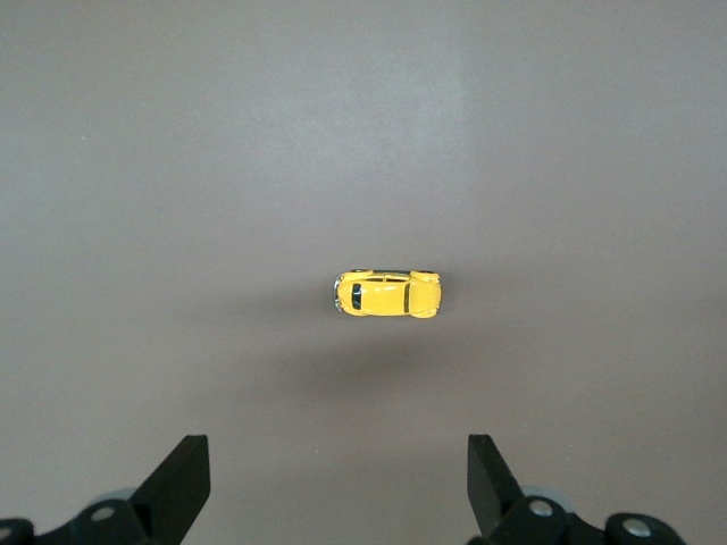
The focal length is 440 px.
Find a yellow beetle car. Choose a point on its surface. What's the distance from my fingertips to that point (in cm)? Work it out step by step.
Where the fingertips would meet: pixel (339, 443), depth ≈ 16.4 cm
Yellow beetle car: pixel (365, 292), depth ≈ 43.5 cm
Forward = object depth - fingertip depth = 43.5 - 16.4 = 27.1 cm
Right of the fingertips ≈ 0.8 cm
Down from the fingertips ≈ -4.8 cm
Total distance = √(forward² + right² + down²) = √(27.1² + 0.8² + (-4.8)²) = 27.5 cm
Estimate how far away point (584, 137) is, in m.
0.442
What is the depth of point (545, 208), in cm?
45.3
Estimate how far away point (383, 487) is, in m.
0.505
